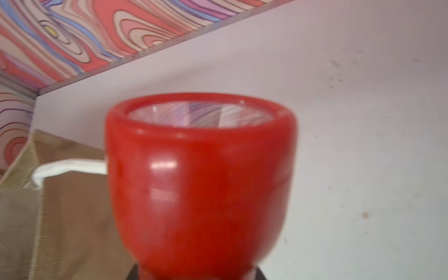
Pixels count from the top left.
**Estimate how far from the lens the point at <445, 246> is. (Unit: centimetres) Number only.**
31.5

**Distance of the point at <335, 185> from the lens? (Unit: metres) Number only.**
0.366

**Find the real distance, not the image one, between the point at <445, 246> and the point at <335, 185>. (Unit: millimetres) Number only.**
127

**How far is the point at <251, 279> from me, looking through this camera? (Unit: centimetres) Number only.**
6.6

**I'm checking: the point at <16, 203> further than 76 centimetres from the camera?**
nope

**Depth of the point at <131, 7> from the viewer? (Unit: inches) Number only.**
19.3

